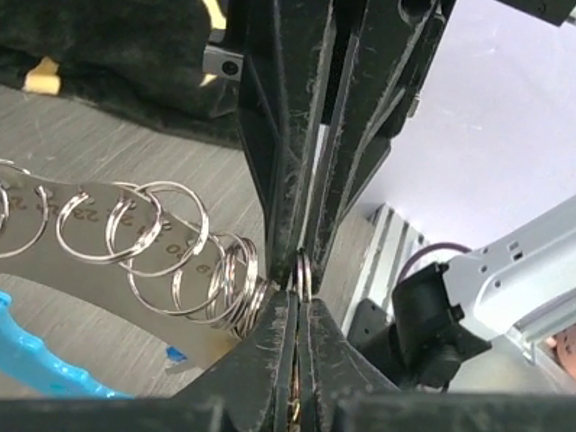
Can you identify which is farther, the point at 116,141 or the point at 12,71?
the point at 116,141

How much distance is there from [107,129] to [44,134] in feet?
0.227

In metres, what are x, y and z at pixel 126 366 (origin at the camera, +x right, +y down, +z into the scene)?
(-0.122, 0.114, 0.428)

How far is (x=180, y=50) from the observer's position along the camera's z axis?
56.5 cm

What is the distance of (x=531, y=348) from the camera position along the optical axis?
83.0cm

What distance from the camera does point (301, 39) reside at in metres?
0.145

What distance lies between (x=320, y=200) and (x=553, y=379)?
801 millimetres

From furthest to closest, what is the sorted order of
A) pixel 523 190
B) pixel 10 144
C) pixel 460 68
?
1. pixel 523 190
2. pixel 460 68
3. pixel 10 144

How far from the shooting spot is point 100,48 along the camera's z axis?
0.537 metres

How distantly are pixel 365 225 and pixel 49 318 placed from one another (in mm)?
450

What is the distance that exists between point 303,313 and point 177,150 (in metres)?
0.516

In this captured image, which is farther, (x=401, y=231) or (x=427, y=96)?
(x=401, y=231)

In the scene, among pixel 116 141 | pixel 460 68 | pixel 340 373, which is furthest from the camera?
pixel 460 68

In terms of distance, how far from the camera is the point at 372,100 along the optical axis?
0.147m

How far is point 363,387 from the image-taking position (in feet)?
0.278

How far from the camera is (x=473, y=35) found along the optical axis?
67.9 centimetres

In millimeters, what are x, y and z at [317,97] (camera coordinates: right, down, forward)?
(8, -30, 148)

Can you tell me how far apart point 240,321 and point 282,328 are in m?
0.048

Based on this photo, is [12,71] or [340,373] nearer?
[340,373]

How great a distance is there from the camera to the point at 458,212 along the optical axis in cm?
80.8

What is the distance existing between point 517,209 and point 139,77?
526mm

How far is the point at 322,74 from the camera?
0.491 feet

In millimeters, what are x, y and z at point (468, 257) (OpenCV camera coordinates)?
(154, 35, 478)
